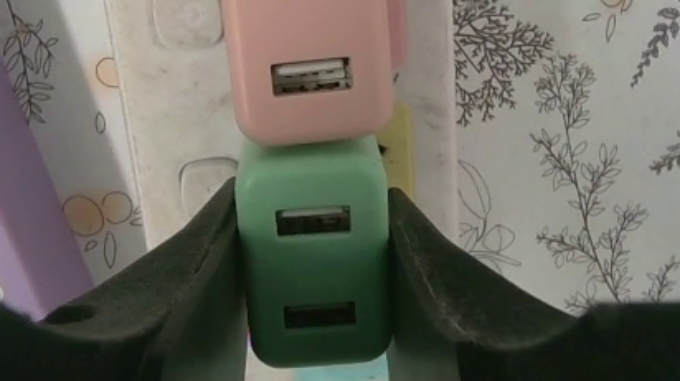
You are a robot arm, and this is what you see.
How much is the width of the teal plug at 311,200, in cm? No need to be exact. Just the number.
2
